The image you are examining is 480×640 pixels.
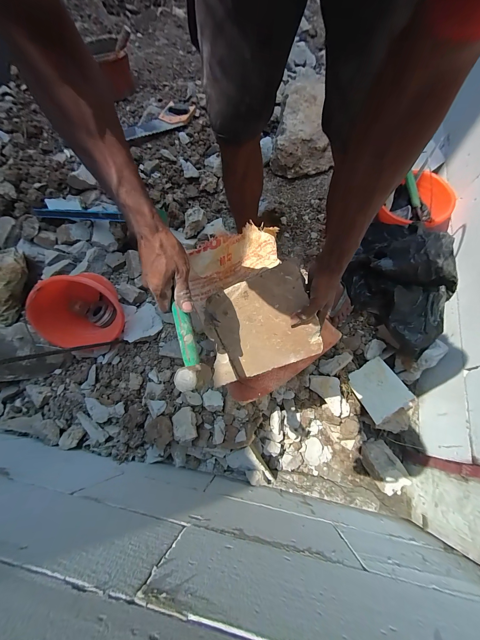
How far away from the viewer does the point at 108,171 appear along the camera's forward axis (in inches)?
12.92

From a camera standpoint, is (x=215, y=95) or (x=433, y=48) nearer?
(x=433, y=48)

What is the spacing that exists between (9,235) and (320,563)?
4.657ft

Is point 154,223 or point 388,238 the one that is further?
point 388,238

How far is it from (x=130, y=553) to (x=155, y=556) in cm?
3.3

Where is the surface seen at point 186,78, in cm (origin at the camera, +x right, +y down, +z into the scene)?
(-28.0, -126.4, 130.5)

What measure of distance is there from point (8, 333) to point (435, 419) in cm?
131.9

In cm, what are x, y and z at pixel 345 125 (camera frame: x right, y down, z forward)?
(21.8, -40.0, 51.2)

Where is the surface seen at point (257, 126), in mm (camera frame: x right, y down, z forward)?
(39, -432, 557)

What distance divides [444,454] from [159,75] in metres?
1.97

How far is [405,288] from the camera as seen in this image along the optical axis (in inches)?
31.60

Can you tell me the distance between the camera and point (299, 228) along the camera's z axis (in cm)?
104.1

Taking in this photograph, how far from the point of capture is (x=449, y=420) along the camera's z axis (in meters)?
0.70

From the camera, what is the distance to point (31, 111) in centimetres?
120.5

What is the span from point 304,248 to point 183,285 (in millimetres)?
759

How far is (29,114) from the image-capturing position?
1.20m

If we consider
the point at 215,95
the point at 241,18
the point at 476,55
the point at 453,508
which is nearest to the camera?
the point at 476,55

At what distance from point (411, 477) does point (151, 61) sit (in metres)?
2.22

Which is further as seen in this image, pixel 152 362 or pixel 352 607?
pixel 152 362

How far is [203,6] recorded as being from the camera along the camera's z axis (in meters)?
0.42

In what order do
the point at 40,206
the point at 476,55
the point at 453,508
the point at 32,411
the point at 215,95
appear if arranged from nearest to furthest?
the point at 476,55
the point at 215,95
the point at 453,508
the point at 32,411
the point at 40,206

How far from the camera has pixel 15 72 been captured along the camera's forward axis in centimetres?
127.7

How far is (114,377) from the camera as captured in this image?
0.83 m
